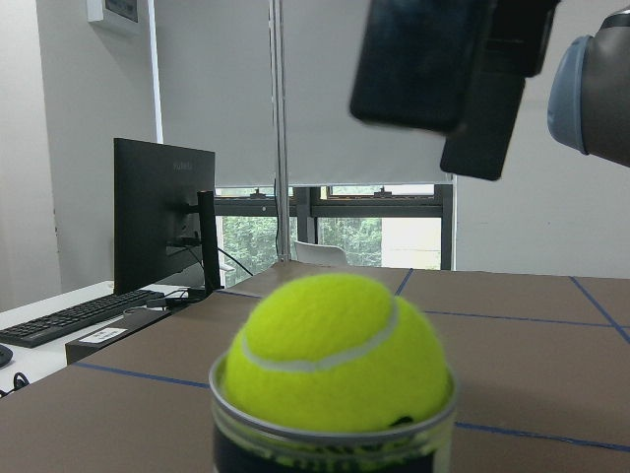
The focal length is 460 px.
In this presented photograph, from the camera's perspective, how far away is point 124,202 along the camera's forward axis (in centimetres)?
93.2

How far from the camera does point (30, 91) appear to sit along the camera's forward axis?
6.678 ft

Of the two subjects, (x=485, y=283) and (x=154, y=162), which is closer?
(x=154, y=162)

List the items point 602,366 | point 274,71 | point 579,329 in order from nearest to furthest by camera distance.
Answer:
1. point 602,366
2. point 579,329
3. point 274,71

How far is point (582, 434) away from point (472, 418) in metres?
0.110

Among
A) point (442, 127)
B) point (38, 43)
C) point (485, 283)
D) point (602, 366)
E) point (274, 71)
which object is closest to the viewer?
point (442, 127)

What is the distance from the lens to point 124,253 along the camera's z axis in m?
0.941

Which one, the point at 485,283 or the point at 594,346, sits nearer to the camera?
the point at 594,346

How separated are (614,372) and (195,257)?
96.7cm

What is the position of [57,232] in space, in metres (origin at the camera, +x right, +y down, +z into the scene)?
(-1.182, -0.029, 2.096)

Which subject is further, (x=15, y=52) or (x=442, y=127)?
(x=15, y=52)

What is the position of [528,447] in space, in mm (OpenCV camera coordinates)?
(213, 209, 455)

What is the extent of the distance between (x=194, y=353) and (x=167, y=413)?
0.180 m

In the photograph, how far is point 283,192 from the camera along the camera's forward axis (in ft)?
4.527

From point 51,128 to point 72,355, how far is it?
159.5cm

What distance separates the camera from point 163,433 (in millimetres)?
492

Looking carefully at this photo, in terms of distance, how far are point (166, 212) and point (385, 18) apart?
1.060 metres

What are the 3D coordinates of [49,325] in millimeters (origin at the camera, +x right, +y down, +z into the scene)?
(-641, 211, 1102)

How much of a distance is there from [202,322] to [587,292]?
0.837 metres

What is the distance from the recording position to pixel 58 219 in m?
2.105

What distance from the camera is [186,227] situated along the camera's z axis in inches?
47.21

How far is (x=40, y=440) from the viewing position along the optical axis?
18.83 inches

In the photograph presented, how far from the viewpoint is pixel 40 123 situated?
2.040 meters
